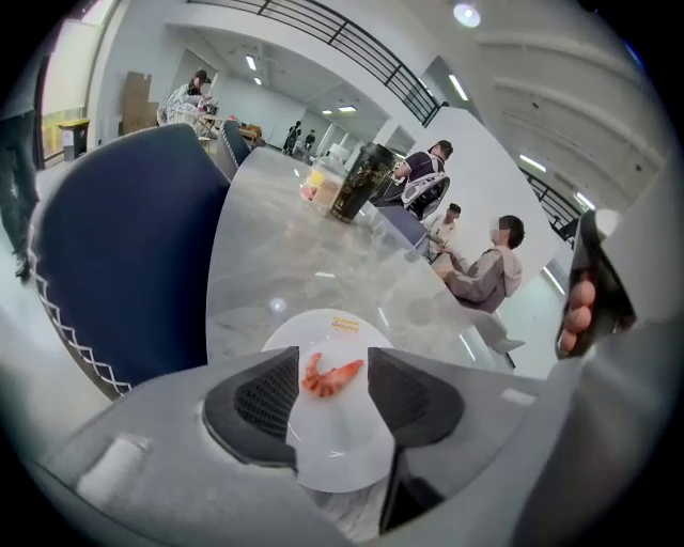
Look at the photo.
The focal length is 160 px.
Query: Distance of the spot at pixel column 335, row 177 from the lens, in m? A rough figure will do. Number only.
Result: 0.30
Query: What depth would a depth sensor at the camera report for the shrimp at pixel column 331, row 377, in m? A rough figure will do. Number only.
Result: 0.12
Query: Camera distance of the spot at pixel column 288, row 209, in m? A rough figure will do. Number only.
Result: 0.29
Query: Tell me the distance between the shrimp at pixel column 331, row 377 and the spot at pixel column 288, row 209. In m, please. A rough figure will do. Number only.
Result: 0.28
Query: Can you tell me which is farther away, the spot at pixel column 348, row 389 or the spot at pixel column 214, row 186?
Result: spot at pixel column 214, row 186
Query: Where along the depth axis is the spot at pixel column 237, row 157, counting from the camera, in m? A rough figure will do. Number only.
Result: 0.38
